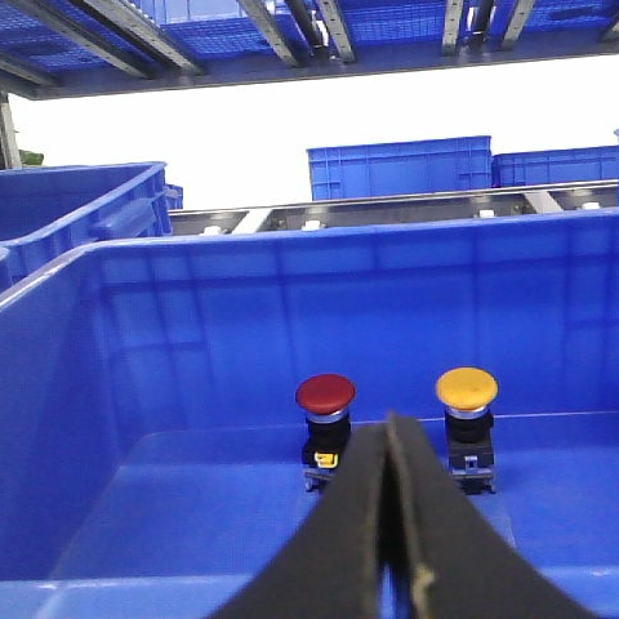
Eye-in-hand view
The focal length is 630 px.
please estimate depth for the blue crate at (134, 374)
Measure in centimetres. Around 47.3 cm
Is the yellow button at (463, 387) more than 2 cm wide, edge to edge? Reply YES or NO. YES
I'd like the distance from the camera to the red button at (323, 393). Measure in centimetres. Around 39.7 cm
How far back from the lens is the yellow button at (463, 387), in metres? Around 0.389 m
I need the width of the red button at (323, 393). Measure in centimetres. Around 3.7 cm
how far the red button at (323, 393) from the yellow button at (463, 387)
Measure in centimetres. Around 8.8 cm
